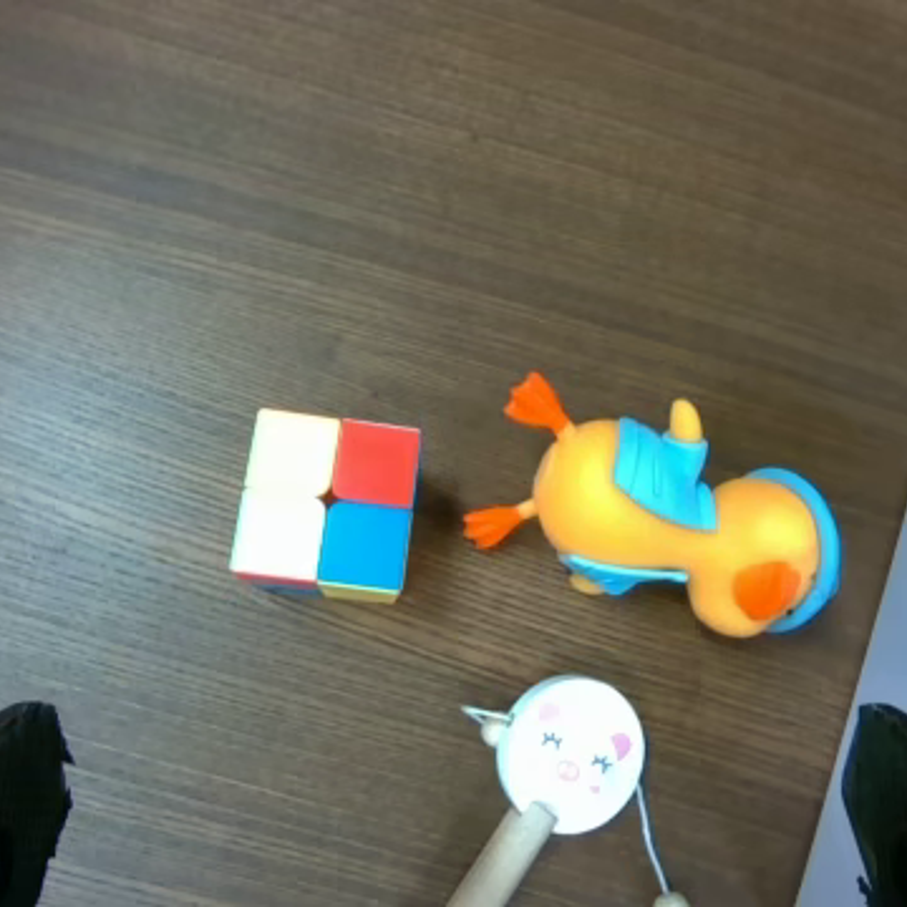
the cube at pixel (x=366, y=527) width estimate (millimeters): 23
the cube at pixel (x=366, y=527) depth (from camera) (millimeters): 238
